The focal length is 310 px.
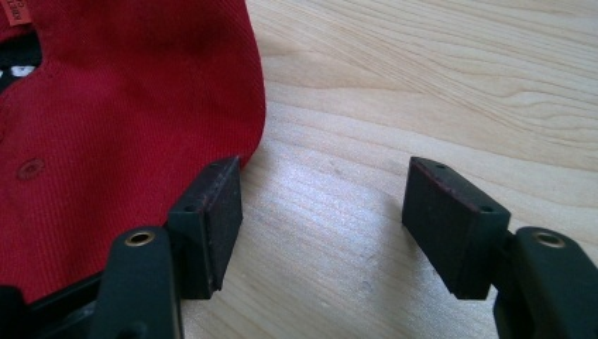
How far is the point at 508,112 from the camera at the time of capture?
129mm

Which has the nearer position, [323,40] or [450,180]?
[450,180]

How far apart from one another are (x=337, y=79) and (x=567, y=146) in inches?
3.79

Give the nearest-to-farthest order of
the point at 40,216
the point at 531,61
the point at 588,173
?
the point at 40,216 < the point at 588,173 < the point at 531,61

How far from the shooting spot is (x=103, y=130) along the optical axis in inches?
4.09

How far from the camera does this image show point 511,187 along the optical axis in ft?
0.365

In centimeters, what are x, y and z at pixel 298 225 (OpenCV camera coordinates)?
(0.1, 1.9, 10.4)

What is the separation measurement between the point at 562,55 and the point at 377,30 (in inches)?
3.50

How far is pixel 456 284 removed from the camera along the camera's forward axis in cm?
6.8

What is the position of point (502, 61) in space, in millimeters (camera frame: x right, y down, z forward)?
(99, -52, 143)

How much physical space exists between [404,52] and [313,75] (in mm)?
47

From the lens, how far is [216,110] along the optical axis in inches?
4.14

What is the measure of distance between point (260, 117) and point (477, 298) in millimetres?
77

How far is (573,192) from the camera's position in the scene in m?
0.110

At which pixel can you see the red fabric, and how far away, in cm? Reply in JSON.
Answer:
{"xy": [127, 120], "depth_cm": 10.9}

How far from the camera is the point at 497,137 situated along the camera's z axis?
122 millimetres

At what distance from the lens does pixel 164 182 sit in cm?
9.7

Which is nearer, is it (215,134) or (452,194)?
(452,194)
